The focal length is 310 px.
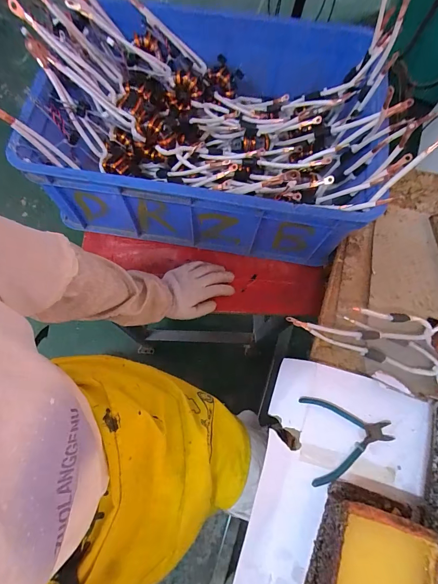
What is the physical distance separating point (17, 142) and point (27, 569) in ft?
1.826

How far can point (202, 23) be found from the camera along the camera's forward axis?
1.937 feet

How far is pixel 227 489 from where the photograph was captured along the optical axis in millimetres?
481

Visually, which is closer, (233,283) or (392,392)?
(392,392)

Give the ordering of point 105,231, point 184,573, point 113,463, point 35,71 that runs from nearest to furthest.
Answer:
point 113,463 < point 105,231 < point 184,573 < point 35,71

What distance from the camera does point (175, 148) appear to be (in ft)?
1.973

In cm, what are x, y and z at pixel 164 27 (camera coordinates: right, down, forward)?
(-11.3, -54.5, 64.5)

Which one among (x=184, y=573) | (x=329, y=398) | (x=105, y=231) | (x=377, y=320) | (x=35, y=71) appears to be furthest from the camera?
(x=35, y=71)

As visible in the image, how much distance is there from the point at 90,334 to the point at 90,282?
711 millimetres

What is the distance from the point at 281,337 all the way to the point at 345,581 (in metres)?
0.717

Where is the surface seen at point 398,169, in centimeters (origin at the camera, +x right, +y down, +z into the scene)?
(26.8, -18.2, 47.6)

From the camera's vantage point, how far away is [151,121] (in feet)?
1.838

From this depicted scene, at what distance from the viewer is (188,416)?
0.482m

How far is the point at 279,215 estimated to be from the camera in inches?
19.97

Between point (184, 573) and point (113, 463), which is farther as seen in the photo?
point (184, 573)

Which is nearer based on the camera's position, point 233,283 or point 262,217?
point 262,217

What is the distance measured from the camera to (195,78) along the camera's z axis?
0.628 m

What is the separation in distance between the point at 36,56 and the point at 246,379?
1.086 m

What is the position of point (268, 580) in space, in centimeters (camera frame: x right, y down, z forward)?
(6.9, 40.3, 43.3)

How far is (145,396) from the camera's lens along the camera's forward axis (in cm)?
50.0

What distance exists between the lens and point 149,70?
0.619m

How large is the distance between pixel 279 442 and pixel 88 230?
0.566m

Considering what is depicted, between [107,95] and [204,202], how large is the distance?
332 millimetres
